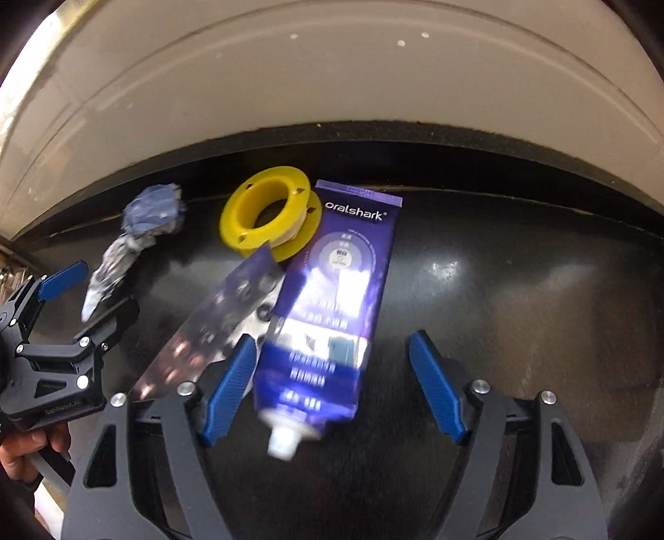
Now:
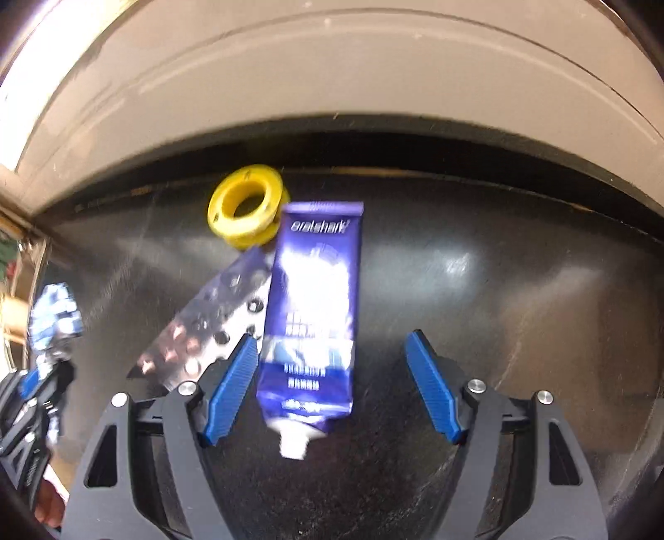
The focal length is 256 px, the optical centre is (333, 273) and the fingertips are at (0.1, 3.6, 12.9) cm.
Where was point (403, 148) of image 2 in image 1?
[401, 158]
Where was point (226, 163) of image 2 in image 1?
[224, 180]
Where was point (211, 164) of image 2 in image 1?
[204, 183]
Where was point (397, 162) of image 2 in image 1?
[395, 176]
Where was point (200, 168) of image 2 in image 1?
[193, 188]
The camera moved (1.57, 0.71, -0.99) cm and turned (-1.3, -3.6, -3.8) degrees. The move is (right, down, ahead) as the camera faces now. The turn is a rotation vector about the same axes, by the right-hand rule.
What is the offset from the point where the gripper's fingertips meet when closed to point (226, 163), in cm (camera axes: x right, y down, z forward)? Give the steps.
In image 1: (224, 180)
Lens distortion: too large to triangulate
Depth ≈ 16.8 cm
Right of the camera ≈ -8.1 cm
Down from the camera ≈ -8.2 cm
Offset = (right, down, depth) - fingertips = (-8.1, -8.2, 16.8) - (0.1, 3.6, 12.9) = (-8.2, -11.8, 3.9) cm
Between the fingers? no
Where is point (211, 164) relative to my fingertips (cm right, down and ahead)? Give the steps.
In image 1: (204, 183)
Lens distortion: too large to triangulate
Depth ≈ 16.9 cm
Right of the camera ≈ -9.5 cm
Down from the camera ≈ -8.4 cm
Offset = (right, down, depth) - fingertips = (-9.5, -8.4, 16.9) - (0.1, 3.6, 12.9) = (-9.6, -12.0, 4.0) cm
Between the fingers? no
